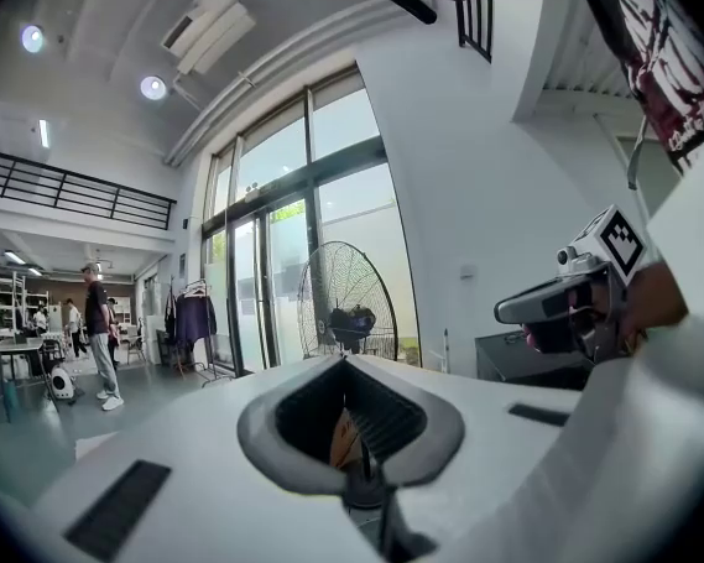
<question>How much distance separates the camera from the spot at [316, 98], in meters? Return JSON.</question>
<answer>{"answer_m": 2.105}</answer>
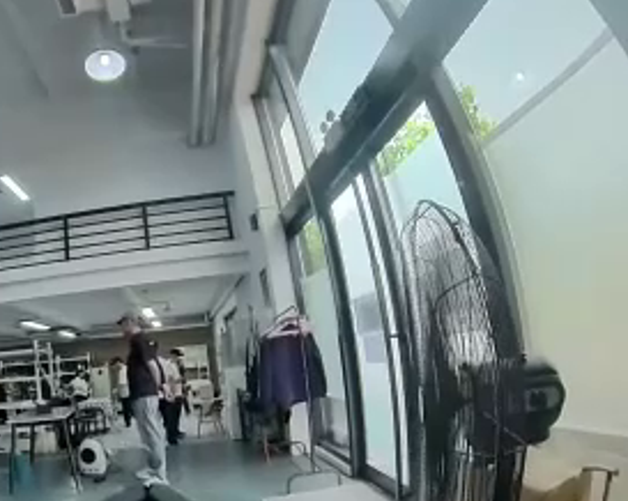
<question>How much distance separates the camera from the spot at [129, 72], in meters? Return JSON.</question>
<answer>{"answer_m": 4.516}</answer>
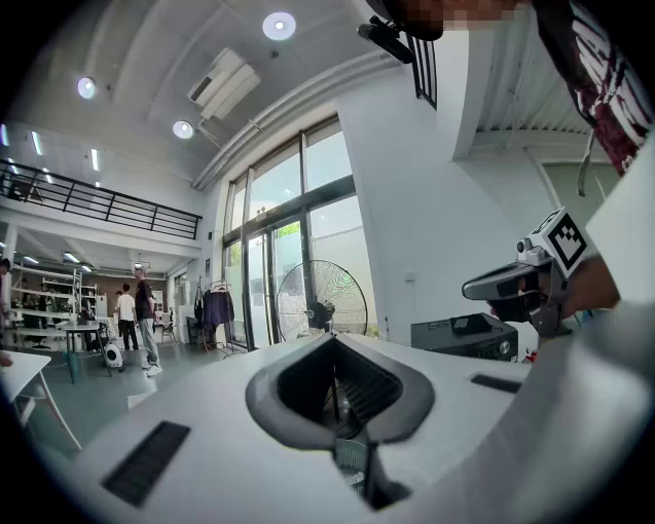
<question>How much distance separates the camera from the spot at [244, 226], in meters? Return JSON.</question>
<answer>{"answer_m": 3.144}</answer>
